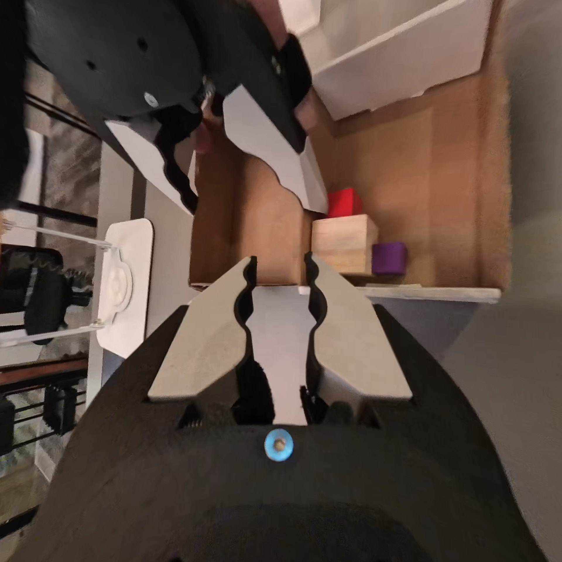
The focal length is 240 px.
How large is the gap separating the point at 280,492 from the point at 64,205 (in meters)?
4.066

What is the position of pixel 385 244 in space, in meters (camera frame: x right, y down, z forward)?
(0.071, -0.025, 0.160)

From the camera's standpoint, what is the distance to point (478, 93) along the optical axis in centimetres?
15.0

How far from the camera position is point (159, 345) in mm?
76

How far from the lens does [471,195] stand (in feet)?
0.500

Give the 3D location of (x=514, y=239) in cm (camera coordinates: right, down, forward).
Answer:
(14.1, -2.5, 14.3)

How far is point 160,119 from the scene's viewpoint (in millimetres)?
139

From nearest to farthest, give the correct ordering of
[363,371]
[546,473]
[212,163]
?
[363,371]
[546,473]
[212,163]

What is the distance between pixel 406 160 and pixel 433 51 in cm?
5.8

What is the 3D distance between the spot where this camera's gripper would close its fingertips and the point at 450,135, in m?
0.142

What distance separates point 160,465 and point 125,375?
3.1 centimetres

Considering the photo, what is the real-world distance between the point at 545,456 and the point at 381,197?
184mm

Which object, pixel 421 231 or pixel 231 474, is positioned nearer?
pixel 231 474

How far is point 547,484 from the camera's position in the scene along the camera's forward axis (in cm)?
13.0

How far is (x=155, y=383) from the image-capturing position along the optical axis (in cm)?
6.5

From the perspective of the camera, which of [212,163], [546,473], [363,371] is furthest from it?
[212,163]

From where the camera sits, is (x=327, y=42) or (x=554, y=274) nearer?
(x=554, y=274)

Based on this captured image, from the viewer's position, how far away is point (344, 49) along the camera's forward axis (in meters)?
0.211

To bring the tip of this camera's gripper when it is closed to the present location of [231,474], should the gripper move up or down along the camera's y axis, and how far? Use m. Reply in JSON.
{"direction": "down", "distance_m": 0.052}

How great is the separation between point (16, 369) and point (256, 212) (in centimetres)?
251.4

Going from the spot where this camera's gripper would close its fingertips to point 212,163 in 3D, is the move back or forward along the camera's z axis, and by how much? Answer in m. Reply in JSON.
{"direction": "forward", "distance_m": 0.067}

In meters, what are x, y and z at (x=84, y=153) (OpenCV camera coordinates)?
(-2.224, -1.448, 2.672)

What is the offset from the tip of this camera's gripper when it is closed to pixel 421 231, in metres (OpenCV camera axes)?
(0.100, -0.020, 0.015)

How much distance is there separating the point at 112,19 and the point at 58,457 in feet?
12.910

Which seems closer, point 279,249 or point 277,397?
point 279,249

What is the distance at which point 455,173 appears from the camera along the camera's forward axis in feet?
0.517

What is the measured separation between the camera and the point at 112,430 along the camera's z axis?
5.5 cm
